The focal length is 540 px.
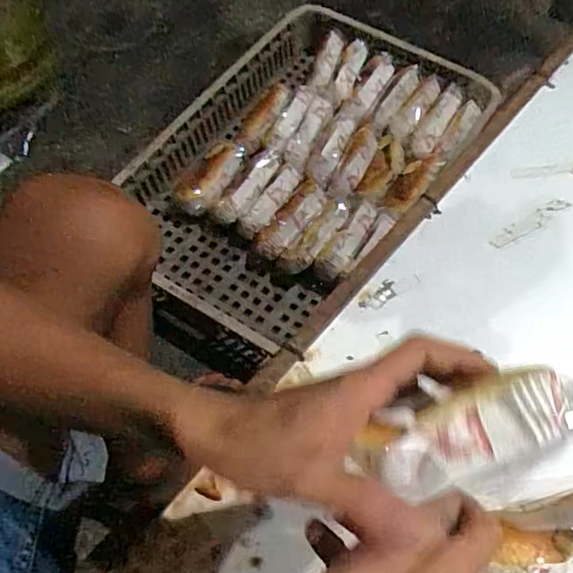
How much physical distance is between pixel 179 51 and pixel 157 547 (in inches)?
42.03

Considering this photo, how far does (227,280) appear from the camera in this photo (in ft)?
2.815

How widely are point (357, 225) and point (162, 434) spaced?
0.575 meters

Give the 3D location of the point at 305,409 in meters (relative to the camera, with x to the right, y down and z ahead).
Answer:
(0.010, 0.060, 0.262)

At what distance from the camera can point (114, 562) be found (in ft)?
1.383

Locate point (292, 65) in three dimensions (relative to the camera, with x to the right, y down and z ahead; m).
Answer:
(0.017, -0.415, 1.048)

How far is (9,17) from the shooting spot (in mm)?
895

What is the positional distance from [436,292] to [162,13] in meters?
1.015

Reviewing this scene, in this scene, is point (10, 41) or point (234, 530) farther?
point (10, 41)

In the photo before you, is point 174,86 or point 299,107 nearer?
point 299,107

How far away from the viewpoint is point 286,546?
1.340ft

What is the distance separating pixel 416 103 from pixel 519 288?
489 mm

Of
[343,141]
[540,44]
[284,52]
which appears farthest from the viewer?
[540,44]

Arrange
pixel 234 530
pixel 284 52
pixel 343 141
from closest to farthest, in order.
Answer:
pixel 234 530 → pixel 343 141 → pixel 284 52

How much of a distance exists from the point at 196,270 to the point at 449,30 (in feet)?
2.328

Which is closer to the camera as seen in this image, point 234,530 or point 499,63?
point 234,530

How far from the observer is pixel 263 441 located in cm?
25.2

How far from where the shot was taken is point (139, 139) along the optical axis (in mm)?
1018

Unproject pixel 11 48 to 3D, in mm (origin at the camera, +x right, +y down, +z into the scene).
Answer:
(-431, -377, 932)

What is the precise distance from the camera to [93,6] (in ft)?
4.093

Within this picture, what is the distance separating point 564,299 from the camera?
1.647ft

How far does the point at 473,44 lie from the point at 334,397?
1.111 metres

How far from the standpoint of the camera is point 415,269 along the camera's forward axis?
1.708ft
